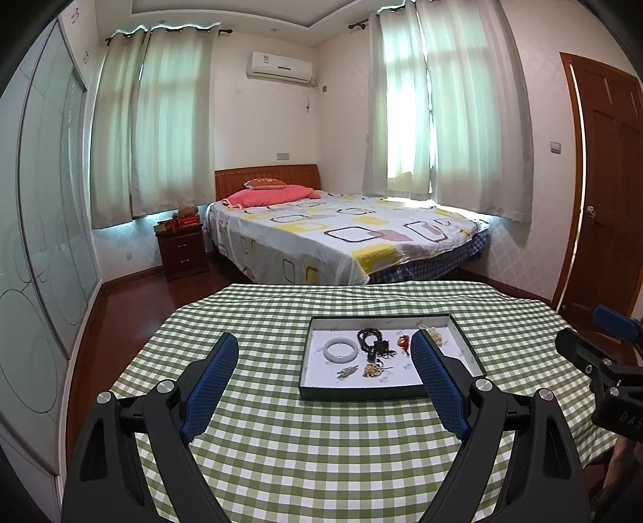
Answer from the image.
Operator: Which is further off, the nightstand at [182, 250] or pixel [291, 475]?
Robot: nightstand at [182, 250]
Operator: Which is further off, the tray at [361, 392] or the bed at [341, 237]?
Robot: bed
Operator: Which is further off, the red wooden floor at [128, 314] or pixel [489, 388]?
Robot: red wooden floor at [128, 314]
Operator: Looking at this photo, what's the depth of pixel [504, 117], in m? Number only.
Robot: 1.172
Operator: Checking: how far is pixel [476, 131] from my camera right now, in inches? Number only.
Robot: 54.0
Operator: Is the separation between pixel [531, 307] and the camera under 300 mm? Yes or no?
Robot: no
